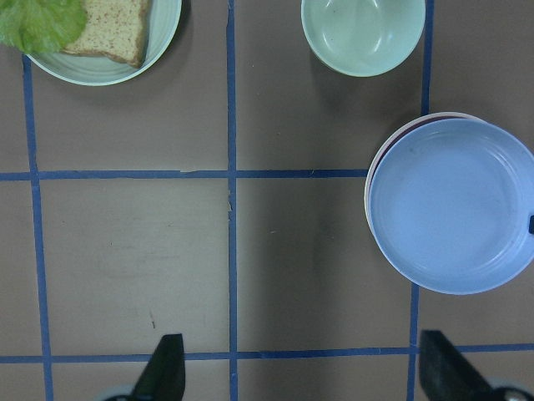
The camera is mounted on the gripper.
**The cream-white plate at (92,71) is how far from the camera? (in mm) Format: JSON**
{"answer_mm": 453}

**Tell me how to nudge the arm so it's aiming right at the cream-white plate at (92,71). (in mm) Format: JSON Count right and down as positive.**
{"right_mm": -221, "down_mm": -179}

